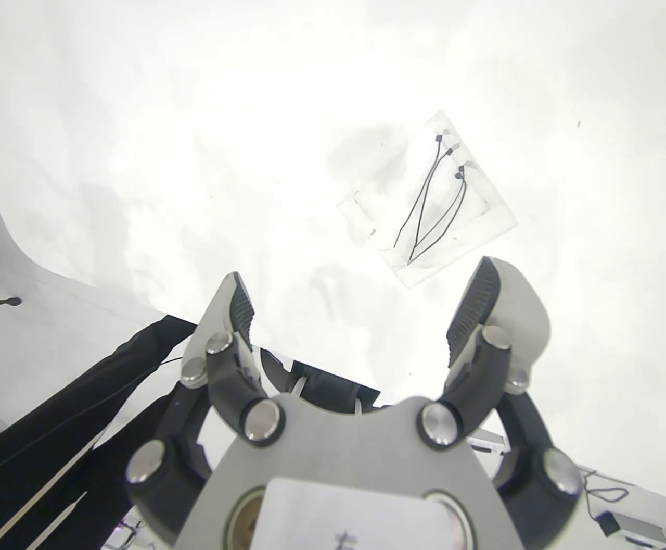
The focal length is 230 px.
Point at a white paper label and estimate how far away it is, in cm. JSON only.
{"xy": [302, 514], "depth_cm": 4.4}
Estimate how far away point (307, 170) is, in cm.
20.8
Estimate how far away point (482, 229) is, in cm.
20.1
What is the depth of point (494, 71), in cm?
15.7
